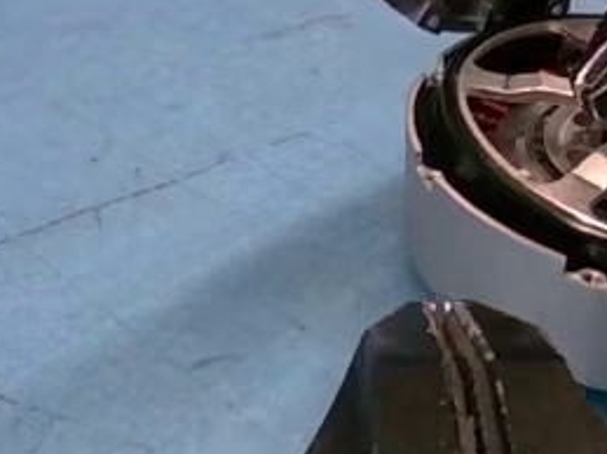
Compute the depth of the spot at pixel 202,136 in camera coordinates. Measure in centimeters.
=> Measured from the camera, the spot at pixel 202,136 is 22.5 centimeters away.
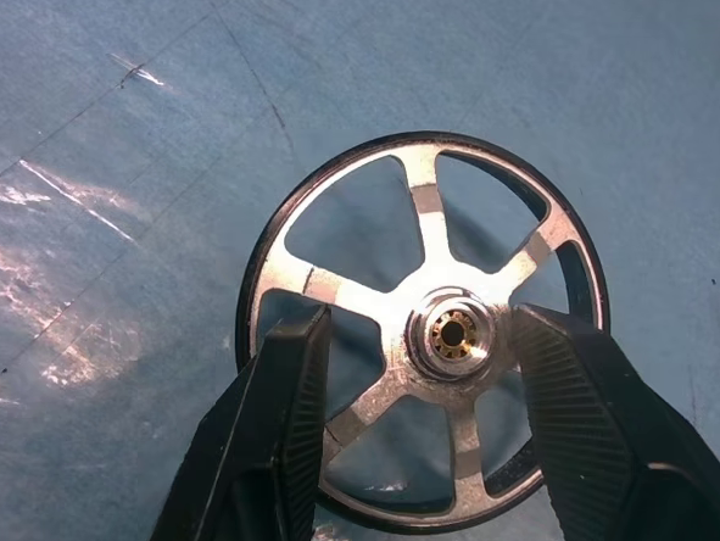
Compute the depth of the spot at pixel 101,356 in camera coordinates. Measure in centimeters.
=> Measured from the camera, the spot at pixel 101,356 is 10.7 centimeters away.
